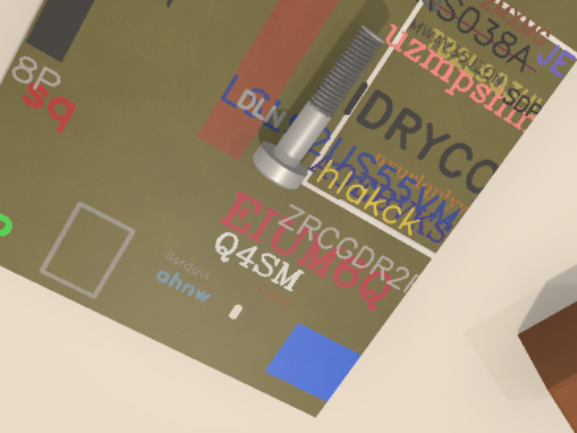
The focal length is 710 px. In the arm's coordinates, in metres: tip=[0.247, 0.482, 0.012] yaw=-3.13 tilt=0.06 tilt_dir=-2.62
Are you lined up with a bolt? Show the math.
Bolt: at (316, 114)
Where the gripper would land: (284, 154)
Gap right in the picture ≈ 0.009 m
Gap up in the picture ≈ 0.012 m
Picture right, in the arm's axes = (cos(yaw), sin(yaw)) = (cos(-3.13), sin(-3.13)) = (-1.000, -0.012)
Picture up, in the arm's axes = (-sin(yaw), cos(yaw)) = (0.012, -1.000)
Move = gap right × picture right + gap up × picture up = 0.009 × (-1.000, -0.012) + 0.012 × (0.012, -1.000) = (-0.009, -0.012) m
New position = tip + move = (0.247, 0.482) + (-0.009, -0.012) = (0.238, 0.470) m
Length of the move = √((-0.009)² + (-0.012)²) = 0.015 m
Lined up (within 0.02 m)? 0.015 < 0.02, so yes
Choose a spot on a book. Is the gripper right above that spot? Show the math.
Book: at (238, 49)
Where the gripper would land: (284, 154)
Gap right in the picture ≈ -0.011 m
Gap up in the picture ≈ 0.027 m
Picture right, in the arm's axes = (cos(yaw), sin(yaw)) = (cos(-3.13), sin(-3.13)) = (-1.000, -0.012)
Picture up, in the arm's axes = (-sin(yaw), cos(yaw)) = (0.012, -1.000)
Move = gap right × picture right + gap up × picture up = -0.011 × (-1.000, -0.012) + 0.027 × (0.012, -1.000) = (0.011, -0.027) m
New position = tip + move = (0.247, 0.482) + (0.011, -0.027) = (0.258, 0.455) m
Length of the move = √(0.011² + (-0.027)²) = 0.029 m
Lined up (within 0.02 m)? 0.029 ≥ 0.02, so no
